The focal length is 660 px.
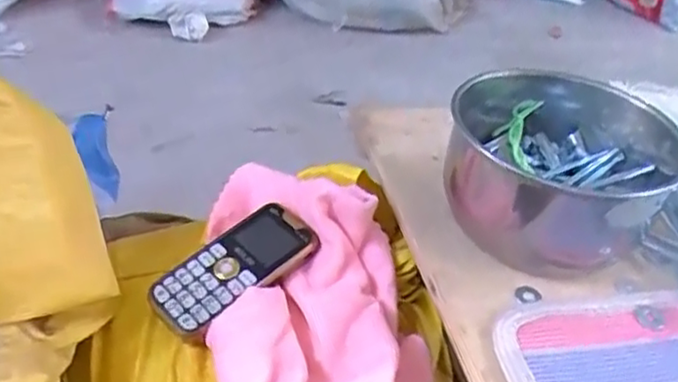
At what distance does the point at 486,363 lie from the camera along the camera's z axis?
40.0cm

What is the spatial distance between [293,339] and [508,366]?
0.488 feet

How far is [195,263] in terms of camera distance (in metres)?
0.491

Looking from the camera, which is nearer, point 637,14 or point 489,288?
point 489,288

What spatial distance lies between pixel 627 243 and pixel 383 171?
22.0cm

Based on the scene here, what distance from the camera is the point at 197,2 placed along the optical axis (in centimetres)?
217.2

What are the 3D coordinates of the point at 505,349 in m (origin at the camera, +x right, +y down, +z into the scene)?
(0.103, 0.098, 0.408)

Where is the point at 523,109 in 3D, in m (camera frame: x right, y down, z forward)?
(0.148, -0.065, 0.532)

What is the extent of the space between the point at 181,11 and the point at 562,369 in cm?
201.6

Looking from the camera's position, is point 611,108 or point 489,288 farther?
point 611,108

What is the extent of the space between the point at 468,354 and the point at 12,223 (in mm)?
293

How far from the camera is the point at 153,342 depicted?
0.475 metres

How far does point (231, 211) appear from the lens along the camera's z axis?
54.7 centimetres

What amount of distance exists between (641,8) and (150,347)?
2515 mm

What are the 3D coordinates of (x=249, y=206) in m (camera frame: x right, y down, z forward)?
(-0.075, 0.013, 0.550)

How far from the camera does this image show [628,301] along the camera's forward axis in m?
0.463

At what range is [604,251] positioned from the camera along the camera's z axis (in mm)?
461

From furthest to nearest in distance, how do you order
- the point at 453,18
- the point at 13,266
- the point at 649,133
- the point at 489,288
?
the point at 453,18, the point at 649,133, the point at 489,288, the point at 13,266

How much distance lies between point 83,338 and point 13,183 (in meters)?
0.127

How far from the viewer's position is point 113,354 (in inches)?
19.14

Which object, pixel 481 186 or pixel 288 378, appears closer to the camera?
pixel 288 378

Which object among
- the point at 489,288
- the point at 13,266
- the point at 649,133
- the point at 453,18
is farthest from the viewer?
the point at 453,18

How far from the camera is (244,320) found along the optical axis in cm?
46.0
